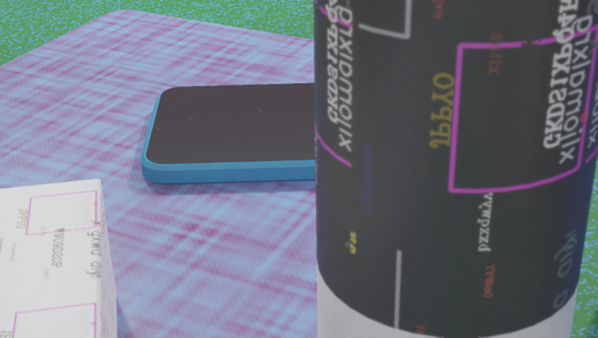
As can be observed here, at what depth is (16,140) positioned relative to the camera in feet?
1.20

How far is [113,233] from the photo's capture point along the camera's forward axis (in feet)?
1.00

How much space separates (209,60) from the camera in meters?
0.44

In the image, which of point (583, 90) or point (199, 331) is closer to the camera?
point (583, 90)

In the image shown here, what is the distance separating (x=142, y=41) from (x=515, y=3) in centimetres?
32.2

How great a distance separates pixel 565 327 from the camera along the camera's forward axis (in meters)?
0.21

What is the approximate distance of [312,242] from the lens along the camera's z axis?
0.30 metres

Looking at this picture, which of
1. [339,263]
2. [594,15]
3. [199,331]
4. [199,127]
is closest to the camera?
[594,15]

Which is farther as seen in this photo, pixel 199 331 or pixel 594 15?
pixel 199 331

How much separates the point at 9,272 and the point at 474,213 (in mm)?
108

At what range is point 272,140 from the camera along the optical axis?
1.128 feet

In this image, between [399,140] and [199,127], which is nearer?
[399,140]

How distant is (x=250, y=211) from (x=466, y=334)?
135 millimetres

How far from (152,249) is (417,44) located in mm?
155

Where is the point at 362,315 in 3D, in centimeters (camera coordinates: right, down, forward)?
(1.3, 3.1, 20.0)

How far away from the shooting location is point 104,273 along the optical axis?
230 millimetres

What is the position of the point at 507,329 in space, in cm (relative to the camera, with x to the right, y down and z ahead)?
(4.3, 3.3, 19.3)

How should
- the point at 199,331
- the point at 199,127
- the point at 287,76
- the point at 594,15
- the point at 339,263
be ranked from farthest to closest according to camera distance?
the point at 287,76, the point at 199,127, the point at 199,331, the point at 339,263, the point at 594,15

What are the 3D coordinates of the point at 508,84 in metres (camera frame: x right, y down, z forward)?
(0.037, -0.015, 0.166)

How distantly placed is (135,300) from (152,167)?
69mm

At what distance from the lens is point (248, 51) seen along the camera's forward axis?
445mm

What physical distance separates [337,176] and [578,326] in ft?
0.35

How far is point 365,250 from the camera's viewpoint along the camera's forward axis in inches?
7.55
